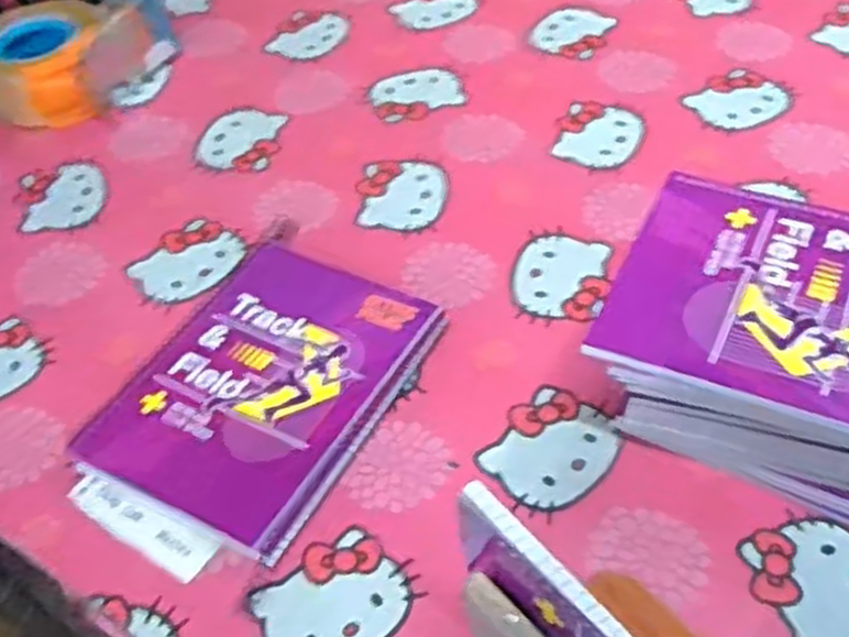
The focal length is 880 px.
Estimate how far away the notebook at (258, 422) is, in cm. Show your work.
Opposite edges: (342, 271), (169, 511)
Actual size ≈ 18.9 cm
Size in the image = √((342 − 169)² + (511 − 271)²) = 296 px
Depth = focal length × actual size / size in the image = 880 × 18.9 / 296 = 56.2 cm
